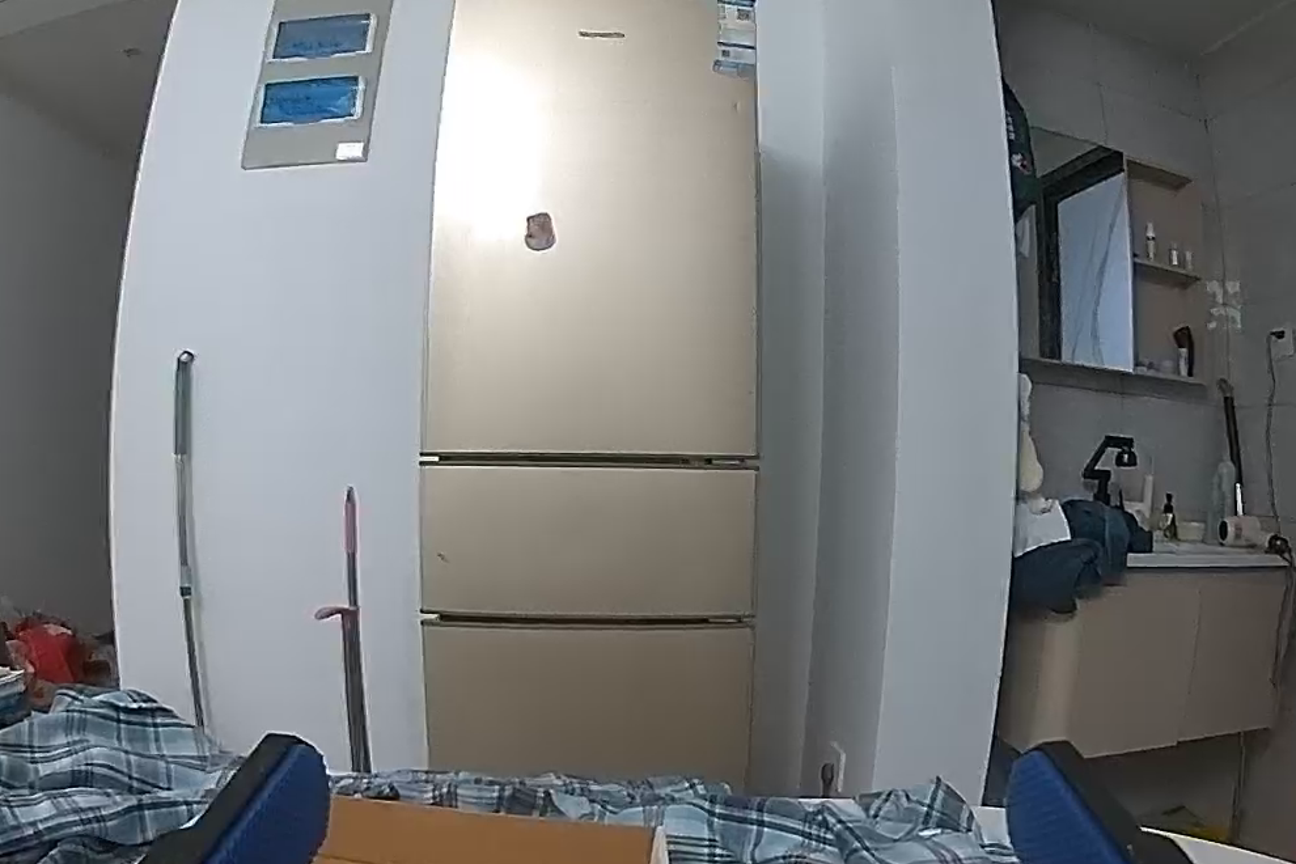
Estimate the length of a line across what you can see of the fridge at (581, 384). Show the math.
Physical span ≈ 51.1 cm
Edges: (426, 382), (757, 388)
Span in pixels = √((757 − 426)² + (388 − 382)²) = 331 px
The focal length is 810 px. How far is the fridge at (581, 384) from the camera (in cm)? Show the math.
Distance = focal length × physical span ÷ span in pixels = 810 × 51.1 ÷ 331 = 125.0 cm
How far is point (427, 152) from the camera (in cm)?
164.3
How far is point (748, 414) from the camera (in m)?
1.23
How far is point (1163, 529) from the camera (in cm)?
179.9
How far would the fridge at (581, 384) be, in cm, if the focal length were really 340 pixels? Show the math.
Distance = focal length × physical span ÷ span in pixels = 340 × 51.1 ÷ 331 = 52.5 cm
